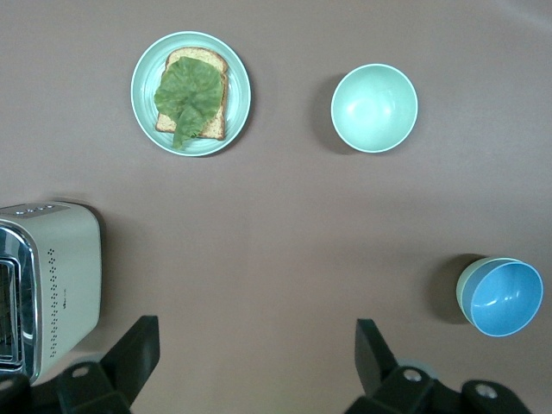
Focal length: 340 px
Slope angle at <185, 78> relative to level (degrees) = 4
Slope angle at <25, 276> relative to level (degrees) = 3
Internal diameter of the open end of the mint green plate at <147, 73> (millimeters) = 190
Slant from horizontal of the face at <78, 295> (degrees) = 90
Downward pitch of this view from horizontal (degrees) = 82
